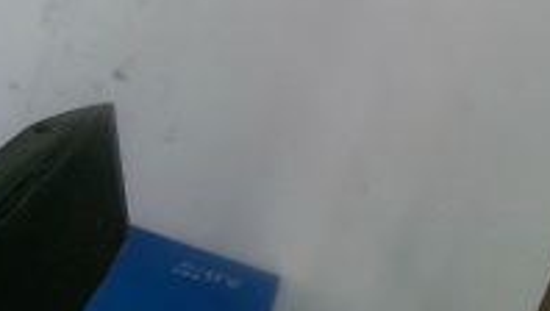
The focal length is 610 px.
the spot at (420, 51) depth value: 12 inches
the spot at (540, 176)–the spot at (98, 18) distance: 10 inches
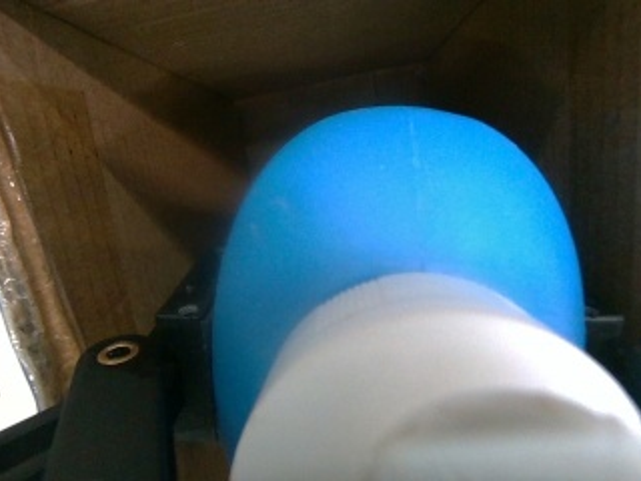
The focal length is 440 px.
the spot at (141, 295) depth value: 4 inches
the cardboard box at (81, 201)–the spot at (141, 295) distance: 1 inch
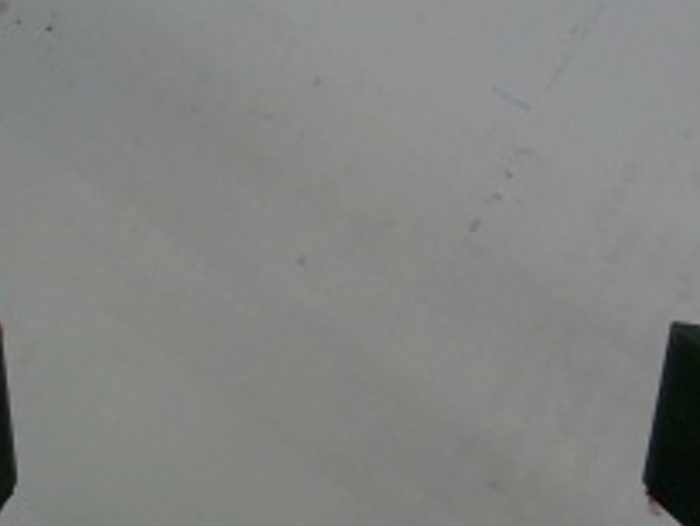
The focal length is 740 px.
the spot at (507, 206) depth value: 11 inches
the spot at (377, 285)–the spot at (507, 206) distance: 2 inches
